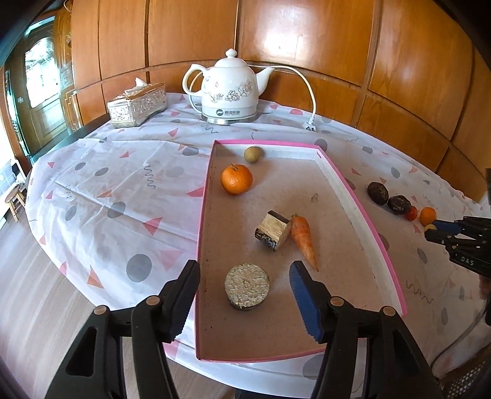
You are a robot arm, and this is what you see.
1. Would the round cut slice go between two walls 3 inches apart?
Yep
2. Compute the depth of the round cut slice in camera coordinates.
5.4 inches, roughly.
